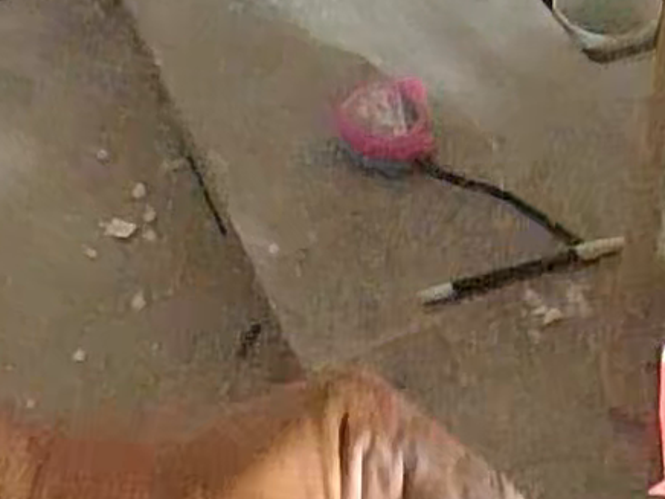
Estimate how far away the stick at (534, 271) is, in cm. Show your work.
Opposite edges: (419, 302), (625, 241)
True size ≈ 14.2 cm
Apparent size = √((625 - 419)² + (302 - 241)²) = 215 px
Focal length ≈ 1060 px
Depth = focal length × true size / apparent size = 1060 × 14.2 / 215 = 70.0 cm
